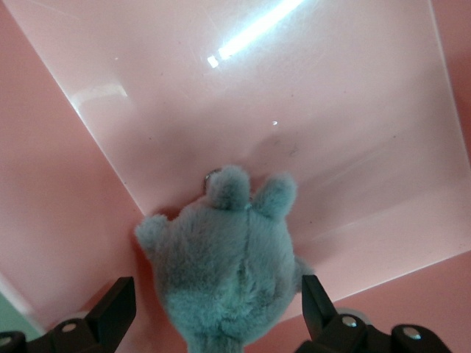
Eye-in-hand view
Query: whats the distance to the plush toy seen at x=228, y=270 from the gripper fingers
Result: Approx. 19 mm
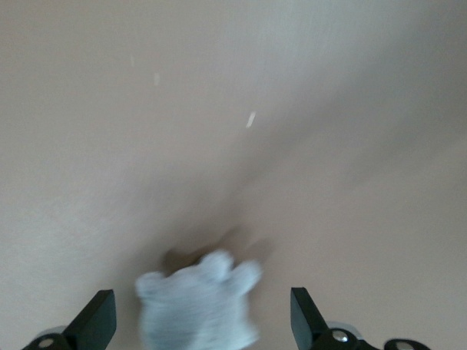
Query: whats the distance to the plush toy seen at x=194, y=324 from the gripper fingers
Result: Approx. 83 mm
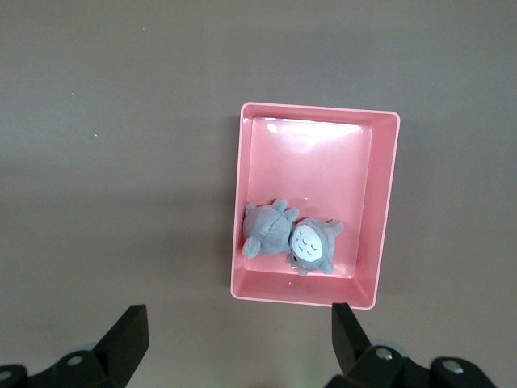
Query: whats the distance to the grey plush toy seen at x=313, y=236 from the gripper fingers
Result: Approx. 389 mm
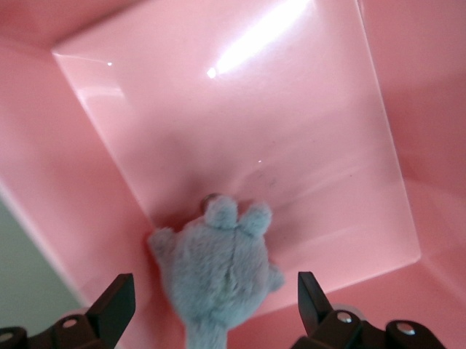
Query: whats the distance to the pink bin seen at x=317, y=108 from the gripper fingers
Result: Approx. 148 mm
